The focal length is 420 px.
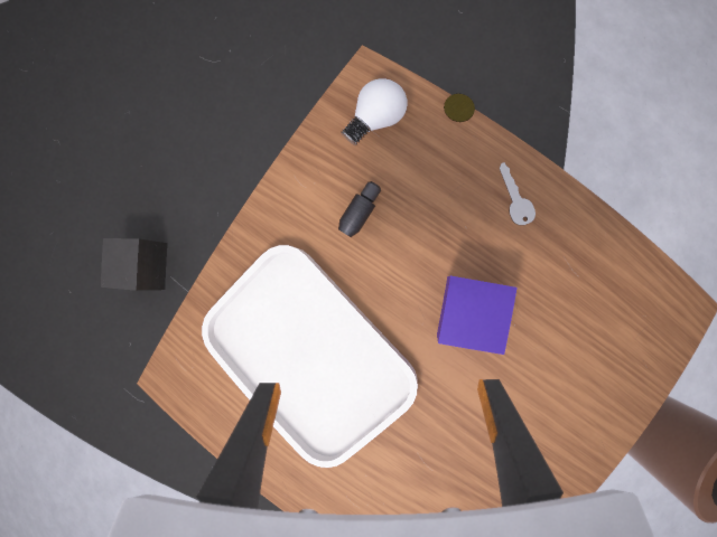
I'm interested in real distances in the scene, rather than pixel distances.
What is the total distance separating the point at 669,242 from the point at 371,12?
1089mm

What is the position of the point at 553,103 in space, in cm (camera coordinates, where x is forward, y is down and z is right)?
(30.4, -13.5, 16.0)

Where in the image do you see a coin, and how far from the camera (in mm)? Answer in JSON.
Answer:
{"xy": [459, 107], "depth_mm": 315}

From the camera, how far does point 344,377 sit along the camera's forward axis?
1.057ft

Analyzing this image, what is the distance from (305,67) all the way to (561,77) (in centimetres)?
22.0

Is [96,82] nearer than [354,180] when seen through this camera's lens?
No

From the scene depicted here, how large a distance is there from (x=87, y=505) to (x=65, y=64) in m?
1.641

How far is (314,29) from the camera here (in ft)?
1.114

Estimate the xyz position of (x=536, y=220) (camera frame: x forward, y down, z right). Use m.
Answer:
(0.305, -0.036, 0.136)

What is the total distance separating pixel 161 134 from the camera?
36.1 centimetres

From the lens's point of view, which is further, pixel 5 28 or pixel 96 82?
pixel 5 28

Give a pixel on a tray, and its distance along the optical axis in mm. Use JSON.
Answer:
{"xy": [309, 356], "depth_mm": 327}

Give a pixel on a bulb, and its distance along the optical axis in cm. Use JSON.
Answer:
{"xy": [375, 109], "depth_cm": 29.3}

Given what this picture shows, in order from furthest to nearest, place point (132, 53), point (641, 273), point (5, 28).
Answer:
point (5, 28), point (132, 53), point (641, 273)

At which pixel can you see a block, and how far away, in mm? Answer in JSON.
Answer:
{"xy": [476, 314], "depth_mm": 267}

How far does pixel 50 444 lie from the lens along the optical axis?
129.7 centimetres

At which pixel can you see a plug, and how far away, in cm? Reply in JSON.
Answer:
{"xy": [359, 209], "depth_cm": 31.0}

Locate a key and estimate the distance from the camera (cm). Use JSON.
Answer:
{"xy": [518, 203], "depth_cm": 30.5}

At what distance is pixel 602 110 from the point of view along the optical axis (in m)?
1.016

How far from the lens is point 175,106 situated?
1.181 ft

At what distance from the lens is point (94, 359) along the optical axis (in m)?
0.367

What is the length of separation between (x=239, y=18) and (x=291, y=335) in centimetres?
30.4

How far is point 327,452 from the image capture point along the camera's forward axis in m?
0.323
